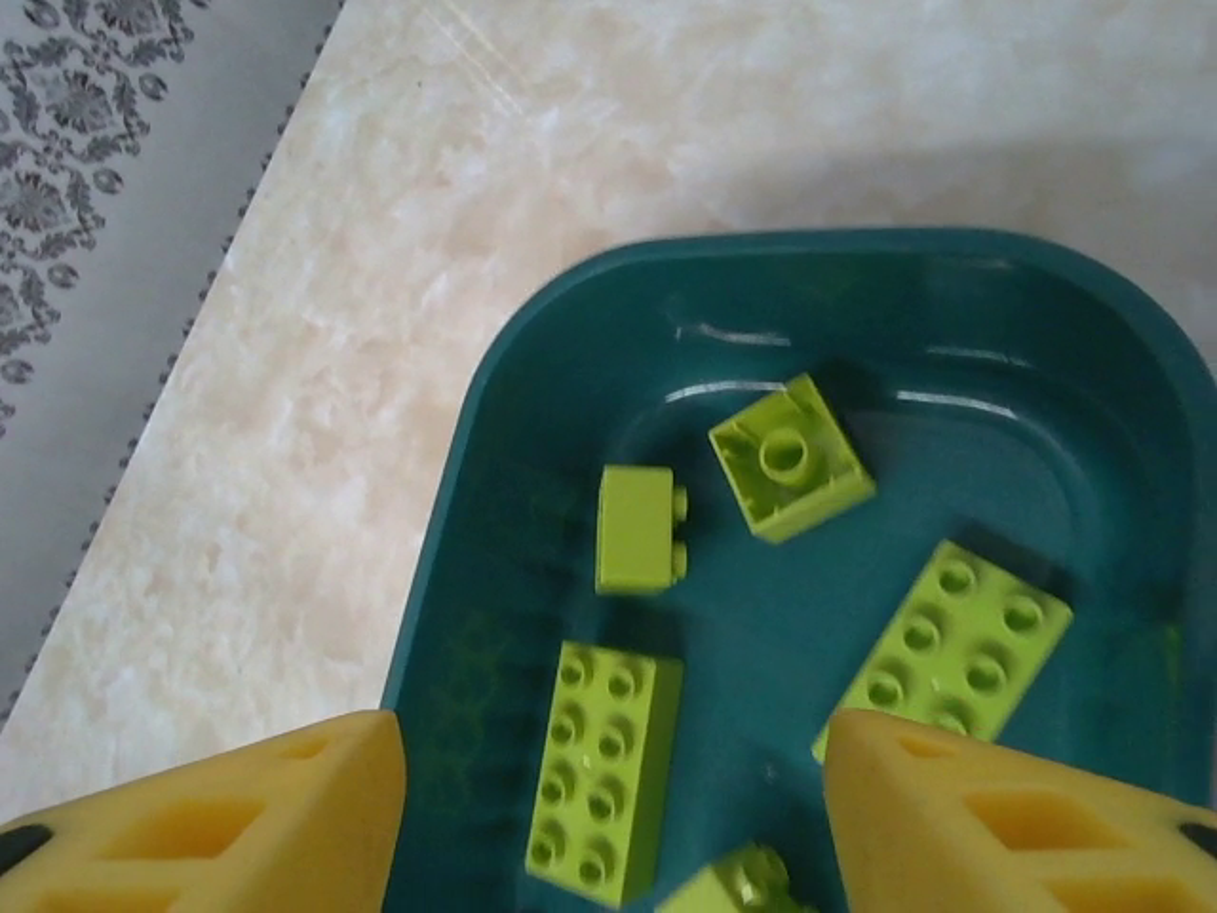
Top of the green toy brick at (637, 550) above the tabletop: 0.037 m
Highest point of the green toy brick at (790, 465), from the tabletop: 0.027 m
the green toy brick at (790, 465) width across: 0.032 m
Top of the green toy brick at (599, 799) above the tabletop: 0.026 m
